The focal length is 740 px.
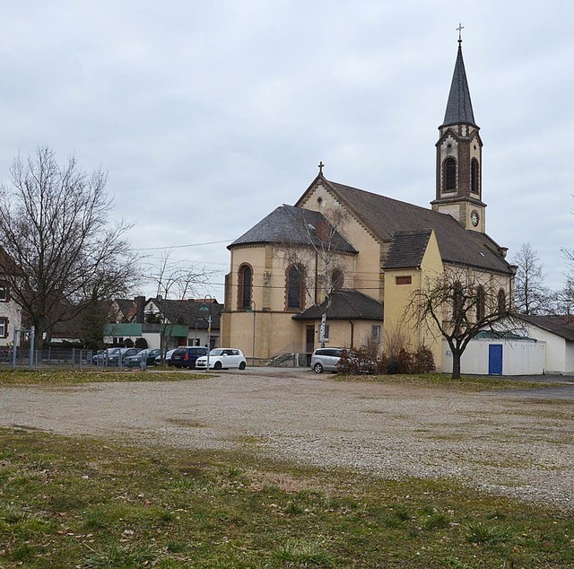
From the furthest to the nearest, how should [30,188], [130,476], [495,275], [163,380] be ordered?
[495,275] → [30,188] → [163,380] → [130,476]

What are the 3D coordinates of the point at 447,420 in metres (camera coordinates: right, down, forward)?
(3.76, 3.19, 17.44)

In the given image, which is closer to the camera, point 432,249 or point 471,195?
point 432,249

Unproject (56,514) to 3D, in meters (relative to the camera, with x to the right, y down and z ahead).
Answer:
(-2.14, 2.13, 6.89)

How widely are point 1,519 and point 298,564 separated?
9.05 feet

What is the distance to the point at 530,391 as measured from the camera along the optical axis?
29047mm

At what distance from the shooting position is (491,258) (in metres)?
65.1

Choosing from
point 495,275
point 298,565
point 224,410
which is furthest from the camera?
point 495,275

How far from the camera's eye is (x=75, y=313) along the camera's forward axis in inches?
1690

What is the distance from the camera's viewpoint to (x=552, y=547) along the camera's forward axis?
20.3 feet

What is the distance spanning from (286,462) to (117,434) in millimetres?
4095

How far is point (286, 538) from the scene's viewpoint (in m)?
6.27

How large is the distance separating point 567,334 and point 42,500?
4464 centimetres

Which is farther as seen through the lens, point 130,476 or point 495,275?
point 495,275

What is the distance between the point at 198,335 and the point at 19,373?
41929mm

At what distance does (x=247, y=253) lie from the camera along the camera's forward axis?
53.3 m

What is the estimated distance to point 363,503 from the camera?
7711 millimetres

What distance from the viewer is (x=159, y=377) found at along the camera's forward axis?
33375mm

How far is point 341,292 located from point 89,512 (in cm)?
4633

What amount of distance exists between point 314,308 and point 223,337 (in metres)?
7.02

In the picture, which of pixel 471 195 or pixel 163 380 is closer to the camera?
pixel 163 380

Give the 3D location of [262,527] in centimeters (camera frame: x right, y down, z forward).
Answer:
(-22, 218, 667)

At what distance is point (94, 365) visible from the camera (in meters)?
43.2
